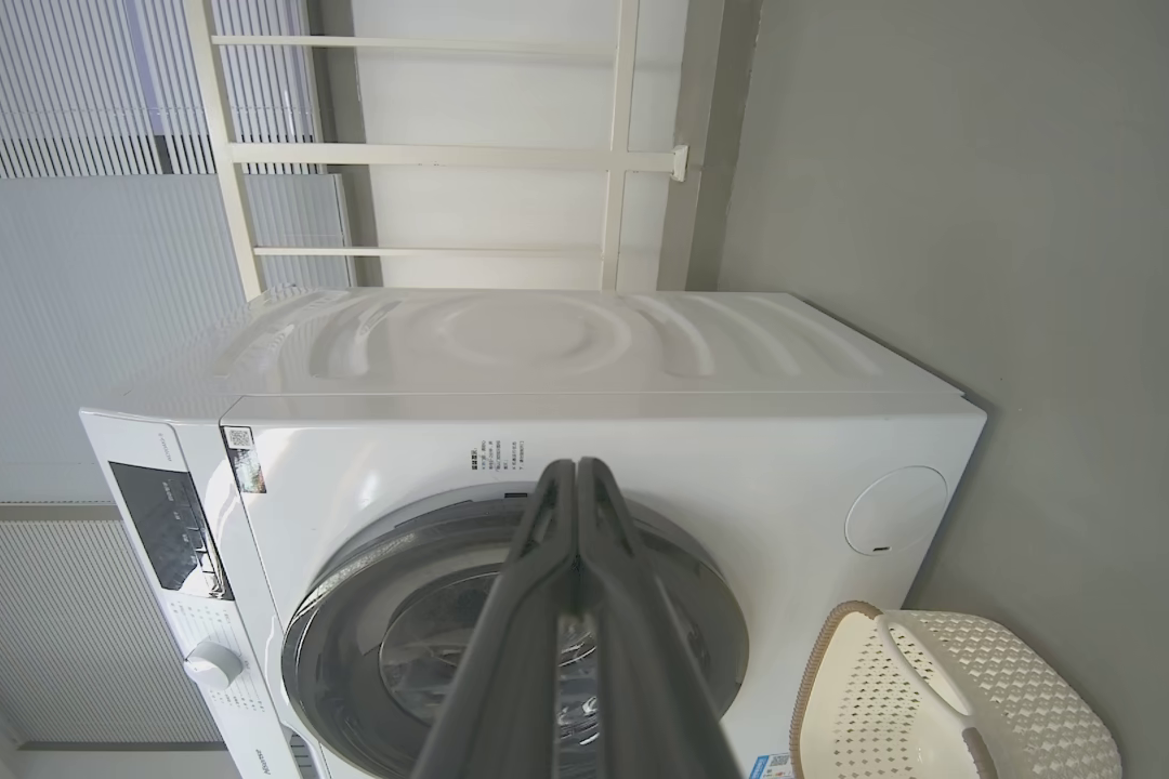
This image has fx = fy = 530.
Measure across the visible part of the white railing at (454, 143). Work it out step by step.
Actual size ≈ 74.2 cm
Opposite edges: (212, 149), (627, 139)
Size in the image = √((627 - 212)² + (149 - 139)²) = 415 px
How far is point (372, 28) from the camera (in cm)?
94.9
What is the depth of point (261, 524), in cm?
42.4
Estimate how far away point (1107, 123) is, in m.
0.37
